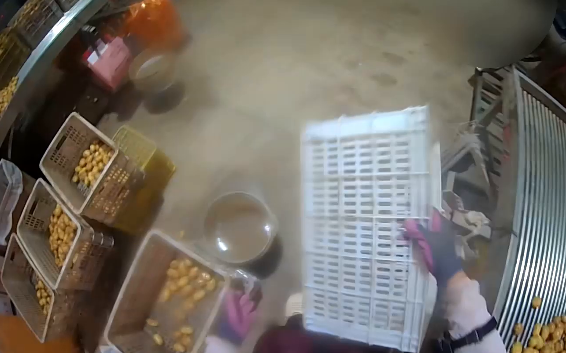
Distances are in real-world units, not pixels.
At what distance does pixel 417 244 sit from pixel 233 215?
1.026 metres

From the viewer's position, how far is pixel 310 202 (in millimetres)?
589

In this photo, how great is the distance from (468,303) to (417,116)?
0.342 metres

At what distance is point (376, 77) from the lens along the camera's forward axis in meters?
1.612

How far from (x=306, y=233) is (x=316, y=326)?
0.230 meters

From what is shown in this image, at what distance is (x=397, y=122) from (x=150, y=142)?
1.256 m

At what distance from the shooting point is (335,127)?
54.8 centimetres

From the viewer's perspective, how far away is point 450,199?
2.402 feet

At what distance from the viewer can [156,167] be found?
1.339 meters

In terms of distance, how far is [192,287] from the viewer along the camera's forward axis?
3.407 ft

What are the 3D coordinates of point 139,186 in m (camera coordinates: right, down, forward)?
(-0.750, 0.044, 1.266)

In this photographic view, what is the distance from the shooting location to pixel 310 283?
1.897 feet

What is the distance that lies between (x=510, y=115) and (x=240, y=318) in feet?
3.340

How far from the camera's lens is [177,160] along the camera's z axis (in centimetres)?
160.4

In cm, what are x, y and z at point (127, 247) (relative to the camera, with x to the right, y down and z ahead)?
(-97.7, 41.9, 143.7)

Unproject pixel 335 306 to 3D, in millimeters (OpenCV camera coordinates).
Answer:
(111, 283, 530)

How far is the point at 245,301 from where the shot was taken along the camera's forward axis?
0.629m
